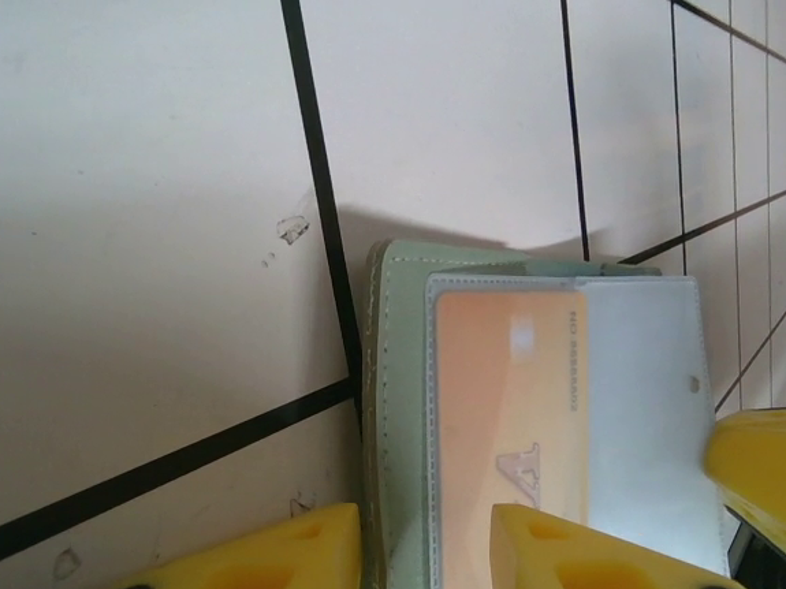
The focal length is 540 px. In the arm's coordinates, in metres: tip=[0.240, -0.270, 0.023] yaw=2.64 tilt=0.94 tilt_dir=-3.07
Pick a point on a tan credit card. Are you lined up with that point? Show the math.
Tan credit card: pixel (511, 347)
Spot straight below the gripper: (401, 520)
Offset right in the image ≈ 0.029 m
Offset up in the image ≈ 0.031 m
Image right, in the arm's axes = (cos(yaw), sin(yaw)) = (cos(2.64), sin(2.64)) = (-0.877, 0.481)
Image up, in the arm's axes = (-sin(yaw), cos(yaw)) = (-0.481, -0.877)
Move = offset right × image right + offset up × image up = 0.029 × (-0.877, 0.481) + 0.031 × (-0.481, -0.877) = (-0.040, -0.013) m
Goal = tip + move = (0.240, -0.270) + (-0.040, -0.013) = (0.200, -0.283) m
Length of the move = √((-0.040)² + (-0.013)²) = 0.042 m
Lined up (within 0.02 m)? 0.042 ≥ 0.02, so no
